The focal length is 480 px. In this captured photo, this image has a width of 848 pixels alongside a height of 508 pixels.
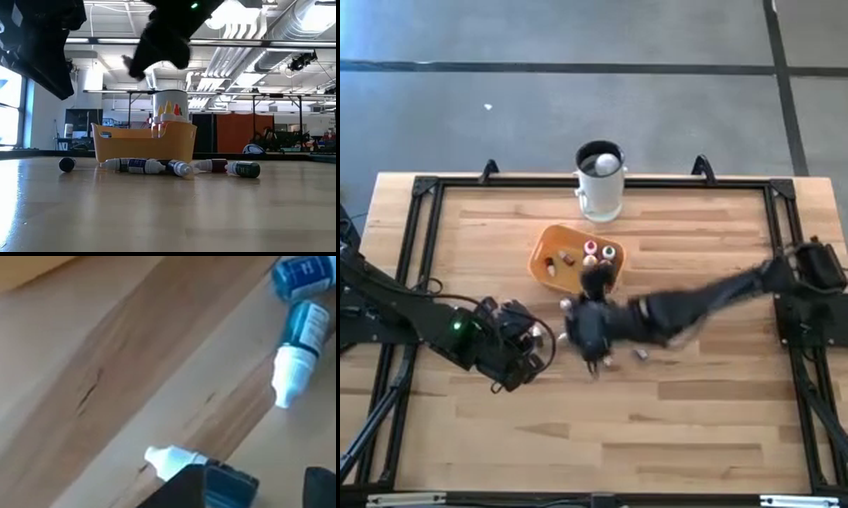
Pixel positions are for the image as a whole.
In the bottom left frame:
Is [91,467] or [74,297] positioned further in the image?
[74,297]

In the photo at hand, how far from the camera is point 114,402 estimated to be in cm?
22.0

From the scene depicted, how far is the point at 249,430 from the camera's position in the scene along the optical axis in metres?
0.211

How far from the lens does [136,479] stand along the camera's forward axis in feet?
0.684

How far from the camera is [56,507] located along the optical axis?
208 mm

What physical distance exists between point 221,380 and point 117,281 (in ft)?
0.233

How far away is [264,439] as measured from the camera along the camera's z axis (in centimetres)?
20.9

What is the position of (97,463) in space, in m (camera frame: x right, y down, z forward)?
(-0.030, 0.036, 0.212)

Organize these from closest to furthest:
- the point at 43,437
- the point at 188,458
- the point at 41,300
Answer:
the point at 188,458
the point at 43,437
the point at 41,300

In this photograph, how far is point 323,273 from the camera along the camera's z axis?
0.215 meters

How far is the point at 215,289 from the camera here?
0.233 m

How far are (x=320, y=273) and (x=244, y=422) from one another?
0.077 metres

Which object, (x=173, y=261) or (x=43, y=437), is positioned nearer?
(x=43, y=437)

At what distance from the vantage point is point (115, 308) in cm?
23.4

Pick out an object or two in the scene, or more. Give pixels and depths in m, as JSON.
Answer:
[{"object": "dark loose bottle", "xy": [232, 492], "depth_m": 0.190}]

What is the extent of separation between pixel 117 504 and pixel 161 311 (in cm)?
9.2

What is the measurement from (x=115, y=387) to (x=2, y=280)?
6.9cm

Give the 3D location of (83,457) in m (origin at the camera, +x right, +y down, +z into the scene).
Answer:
(-0.037, 0.033, 0.214)
